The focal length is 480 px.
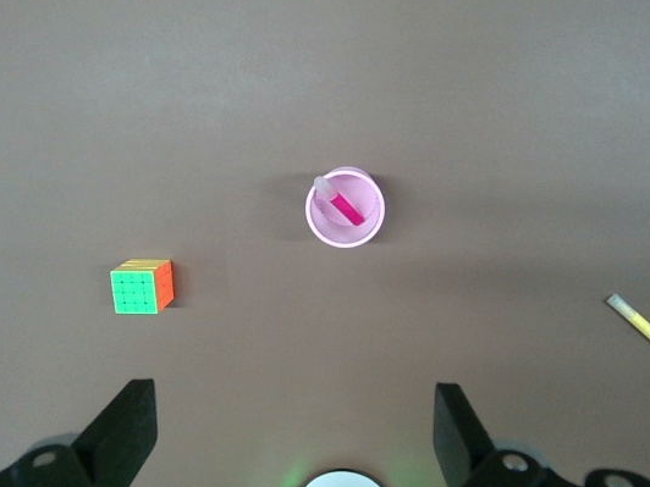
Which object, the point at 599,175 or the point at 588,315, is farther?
the point at 588,315

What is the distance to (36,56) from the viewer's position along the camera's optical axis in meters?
0.618

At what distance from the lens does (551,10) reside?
558 mm

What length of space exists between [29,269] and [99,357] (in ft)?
0.542

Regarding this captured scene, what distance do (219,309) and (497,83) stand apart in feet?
1.579

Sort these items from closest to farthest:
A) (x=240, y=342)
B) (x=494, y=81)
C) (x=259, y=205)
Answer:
(x=494, y=81) → (x=259, y=205) → (x=240, y=342)

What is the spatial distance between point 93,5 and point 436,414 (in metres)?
0.665

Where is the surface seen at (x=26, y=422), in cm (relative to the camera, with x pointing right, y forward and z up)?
(-47.9, 75.8, -28.8)

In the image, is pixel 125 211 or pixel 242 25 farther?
pixel 125 211

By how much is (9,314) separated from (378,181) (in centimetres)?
58.7

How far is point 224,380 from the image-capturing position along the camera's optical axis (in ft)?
2.333

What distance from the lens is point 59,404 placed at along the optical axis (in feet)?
2.443

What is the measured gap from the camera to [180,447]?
2.446ft

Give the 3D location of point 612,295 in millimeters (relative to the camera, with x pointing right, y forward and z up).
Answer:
(386, 634, -71)

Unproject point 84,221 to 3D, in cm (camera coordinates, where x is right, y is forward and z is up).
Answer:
(-34.1, 66.8, 3.1)

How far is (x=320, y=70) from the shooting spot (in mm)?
596

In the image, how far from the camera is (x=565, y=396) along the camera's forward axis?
2.213 feet

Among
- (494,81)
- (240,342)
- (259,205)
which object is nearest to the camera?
(494,81)

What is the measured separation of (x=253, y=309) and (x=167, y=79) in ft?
1.090

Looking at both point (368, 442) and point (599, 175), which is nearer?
point (599, 175)

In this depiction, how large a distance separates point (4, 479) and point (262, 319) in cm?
58.0

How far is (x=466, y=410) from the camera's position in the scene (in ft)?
0.434

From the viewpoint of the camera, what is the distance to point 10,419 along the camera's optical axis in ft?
2.490
